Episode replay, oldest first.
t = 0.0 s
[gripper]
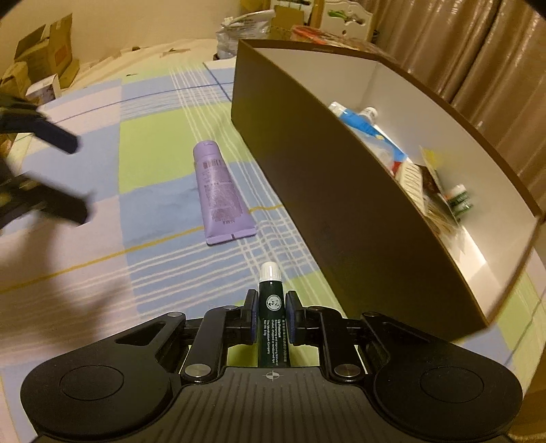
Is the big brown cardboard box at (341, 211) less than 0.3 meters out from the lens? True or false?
true

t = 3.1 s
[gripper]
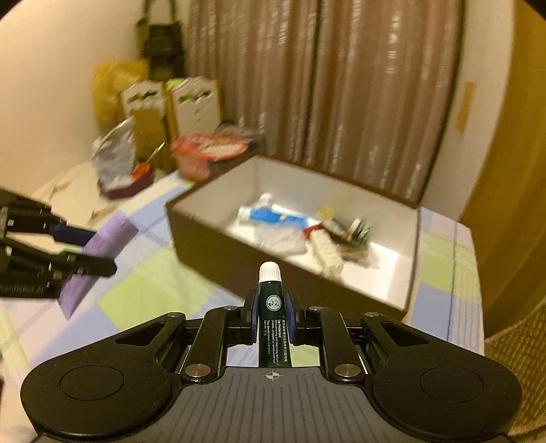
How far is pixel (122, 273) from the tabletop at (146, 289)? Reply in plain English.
The estimated distance from the tabletop at (146, 289) to pixel (122, 273) is 0.065 meters.

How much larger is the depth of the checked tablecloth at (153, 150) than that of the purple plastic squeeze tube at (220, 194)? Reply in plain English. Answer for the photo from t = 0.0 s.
The depth offset of the checked tablecloth at (153, 150) relative to the purple plastic squeeze tube at (220, 194) is 0.042 meters.

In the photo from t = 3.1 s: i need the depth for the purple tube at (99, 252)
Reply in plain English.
From the lens, the purple tube at (99, 252) is about 0.181 meters away.

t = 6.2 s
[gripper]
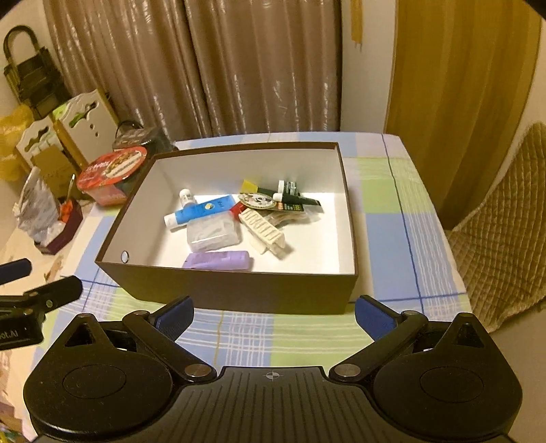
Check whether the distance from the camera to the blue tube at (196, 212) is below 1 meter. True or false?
true

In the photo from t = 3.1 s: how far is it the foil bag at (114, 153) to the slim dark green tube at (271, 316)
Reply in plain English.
Going straight from the foil bag at (114, 153) to the slim dark green tube at (271, 316) covers 1.303 meters.

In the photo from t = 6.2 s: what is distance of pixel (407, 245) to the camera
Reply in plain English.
The camera's distance to pixel (407, 245) comes out to 0.392 meters.

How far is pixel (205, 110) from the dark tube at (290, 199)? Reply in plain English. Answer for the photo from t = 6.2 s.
Pixel (205, 110) and the dark tube at (290, 199) sit about 1.305 meters from each other.

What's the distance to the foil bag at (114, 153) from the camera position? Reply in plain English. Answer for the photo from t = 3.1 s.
The camera's distance to the foil bag at (114, 153) comes out to 1.047 meters.

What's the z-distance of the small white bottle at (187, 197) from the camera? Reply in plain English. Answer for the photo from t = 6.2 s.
The distance between the lens and the small white bottle at (187, 197) is 0.479 meters.

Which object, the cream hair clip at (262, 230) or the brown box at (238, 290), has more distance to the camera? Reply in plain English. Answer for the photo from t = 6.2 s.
Seen from the camera, of the cream hair clip at (262, 230) and the brown box at (238, 290) the further one is the cream hair clip.

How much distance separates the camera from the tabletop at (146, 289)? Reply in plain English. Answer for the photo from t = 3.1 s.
The distance from the camera to the tabletop at (146, 289) is 0.362 meters.

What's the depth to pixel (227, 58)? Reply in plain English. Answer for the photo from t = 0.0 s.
Pixel (227, 58) is at a depth of 0.950 meters.

